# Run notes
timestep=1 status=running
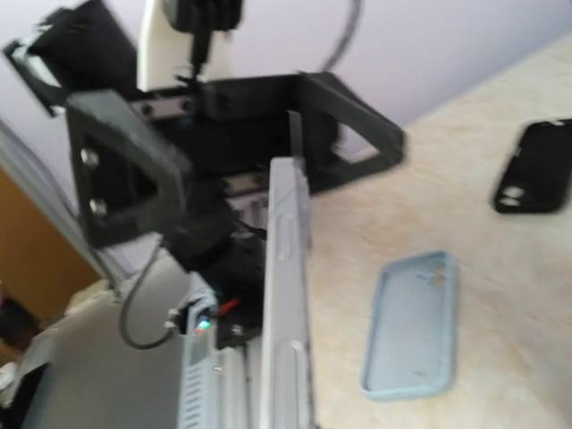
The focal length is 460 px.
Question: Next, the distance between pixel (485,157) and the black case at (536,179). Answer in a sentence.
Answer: They're about 9.1 cm apart.

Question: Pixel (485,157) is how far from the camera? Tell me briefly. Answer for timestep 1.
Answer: About 51.0 cm.

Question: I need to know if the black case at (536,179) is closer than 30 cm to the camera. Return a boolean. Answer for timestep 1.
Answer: false

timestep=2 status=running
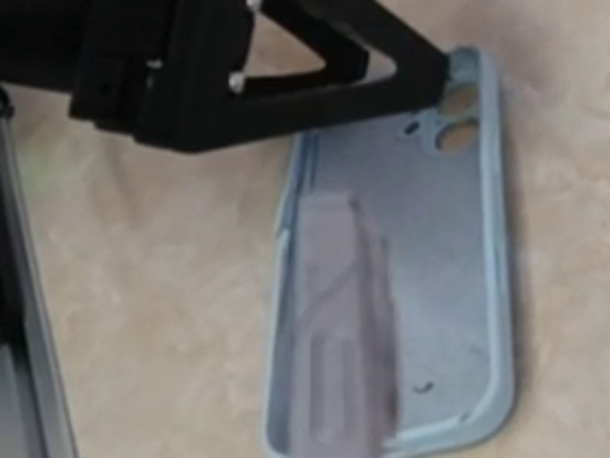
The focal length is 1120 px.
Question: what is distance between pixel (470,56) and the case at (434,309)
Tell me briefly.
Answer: Estimated: 10.6 cm.

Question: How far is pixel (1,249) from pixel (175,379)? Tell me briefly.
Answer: Close to 12.9 cm.

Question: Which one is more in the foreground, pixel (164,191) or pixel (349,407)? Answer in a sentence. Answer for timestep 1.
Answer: That would be pixel (164,191).

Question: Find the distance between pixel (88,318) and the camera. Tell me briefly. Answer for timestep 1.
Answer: 75.4 cm, roughly.

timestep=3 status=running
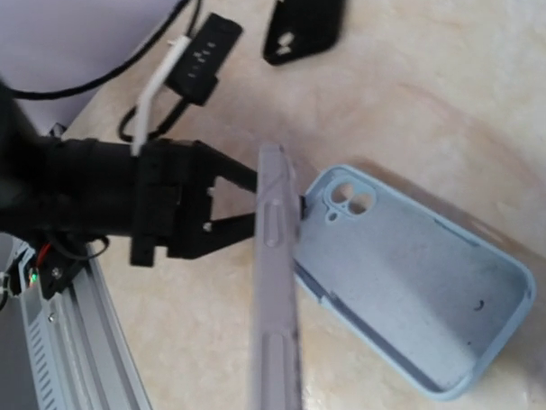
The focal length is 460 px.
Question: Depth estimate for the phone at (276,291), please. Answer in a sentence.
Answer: It's about 7.9 cm away.

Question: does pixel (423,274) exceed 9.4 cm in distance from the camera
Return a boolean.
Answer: true

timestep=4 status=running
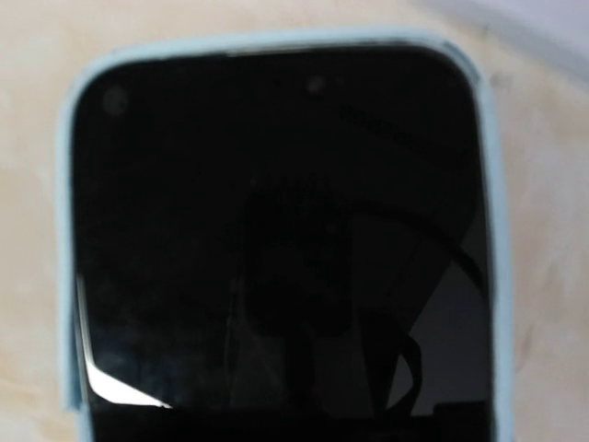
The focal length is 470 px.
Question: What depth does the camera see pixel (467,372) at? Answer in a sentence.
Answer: The camera is 9.5 cm from pixel (467,372).

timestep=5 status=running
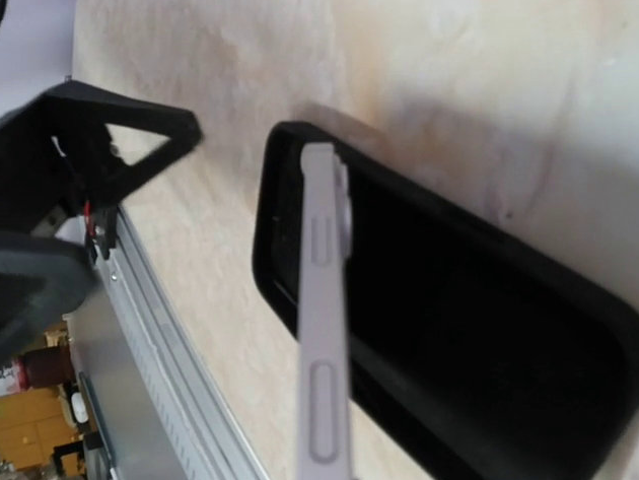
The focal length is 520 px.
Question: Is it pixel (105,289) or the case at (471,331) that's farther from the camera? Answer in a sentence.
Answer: The more distant is pixel (105,289).

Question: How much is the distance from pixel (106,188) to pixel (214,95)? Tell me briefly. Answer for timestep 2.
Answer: Looks like 18.2 cm.

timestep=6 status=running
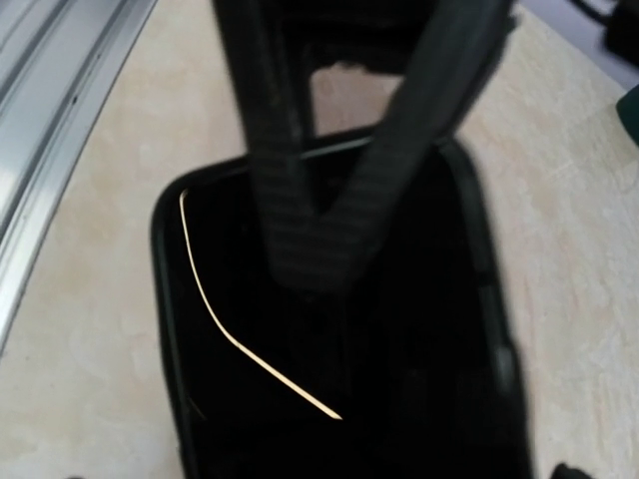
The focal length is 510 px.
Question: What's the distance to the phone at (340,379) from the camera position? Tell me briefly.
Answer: About 10.0 cm from the camera.

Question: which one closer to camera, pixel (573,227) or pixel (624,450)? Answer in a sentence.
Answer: Pretty sure it's pixel (624,450).

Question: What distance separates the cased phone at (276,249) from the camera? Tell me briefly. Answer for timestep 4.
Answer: 9.6 cm or so.

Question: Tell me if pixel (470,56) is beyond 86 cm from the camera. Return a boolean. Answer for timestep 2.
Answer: false

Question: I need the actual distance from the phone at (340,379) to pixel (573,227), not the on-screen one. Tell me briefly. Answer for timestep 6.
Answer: About 38.9 cm, straight-line.

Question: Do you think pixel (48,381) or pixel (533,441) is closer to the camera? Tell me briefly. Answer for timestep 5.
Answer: Looks like pixel (533,441).

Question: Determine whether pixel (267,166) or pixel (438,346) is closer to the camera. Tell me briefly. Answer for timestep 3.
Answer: Pixel (267,166), I think.

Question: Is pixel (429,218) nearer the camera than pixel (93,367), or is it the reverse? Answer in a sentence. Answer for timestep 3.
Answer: That would be pixel (429,218).

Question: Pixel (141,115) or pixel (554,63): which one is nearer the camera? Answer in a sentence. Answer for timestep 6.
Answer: The nearer one is pixel (141,115).

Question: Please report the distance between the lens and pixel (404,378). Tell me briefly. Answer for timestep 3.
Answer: About 23.1 cm from the camera.

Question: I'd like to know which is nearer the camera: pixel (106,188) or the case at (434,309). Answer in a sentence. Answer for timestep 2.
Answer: The case at (434,309) is closer to the camera.

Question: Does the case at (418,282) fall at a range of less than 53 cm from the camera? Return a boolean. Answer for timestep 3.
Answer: true

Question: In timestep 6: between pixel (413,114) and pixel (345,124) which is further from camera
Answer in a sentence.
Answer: Pixel (345,124) is deeper.

